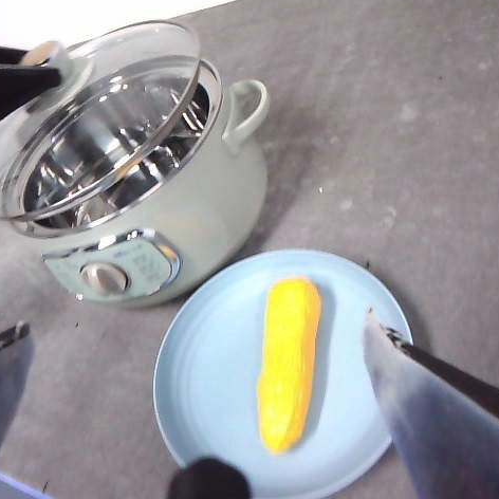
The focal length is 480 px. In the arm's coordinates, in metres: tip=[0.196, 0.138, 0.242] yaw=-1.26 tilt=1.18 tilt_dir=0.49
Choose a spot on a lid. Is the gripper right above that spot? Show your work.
Lid: at (82, 118)
Where the gripper would land: below the picture
Offset right in the picture ≈ -0.182 m
Offset up in the picture ≈ 0.381 m
Picture right, in the arm's axes = (cos(yaw), sin(yaw)) = (cos(-1.26), sin(-1.26)) = (0.306, -0.952)
Picture up, in the arm's axes = (-sin(yaw), cos(yaw)) = (0.952, 0.306)
Move = offset right * picture right + offset up * picture up = -0.182 * (0.306, -0.952) + 0.381 * (0.952, 0.306) = (0.307, 0.290) m
New position = tip + move = (0.196, 0.138) + (0.307, 0.290) = (0.503, 0.428) m
Length of the move = sqrt(0.307^2 + 0.290^2) = 0.422 m
Lined up (within 0.02 m)? 0.422 >= 0.02, so no
